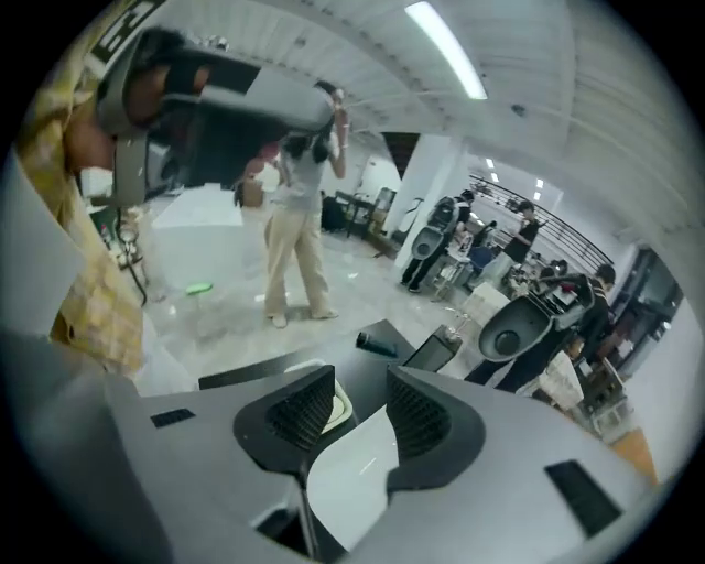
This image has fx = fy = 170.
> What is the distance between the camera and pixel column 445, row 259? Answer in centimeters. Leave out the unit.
238.6
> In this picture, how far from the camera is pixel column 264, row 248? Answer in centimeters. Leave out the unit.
218.4
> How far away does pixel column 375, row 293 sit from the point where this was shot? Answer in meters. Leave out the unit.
2.242
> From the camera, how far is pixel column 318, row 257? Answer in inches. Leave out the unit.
47.9
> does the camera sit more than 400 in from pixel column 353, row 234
No.
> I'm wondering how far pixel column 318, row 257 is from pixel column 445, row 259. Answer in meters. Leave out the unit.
2.035
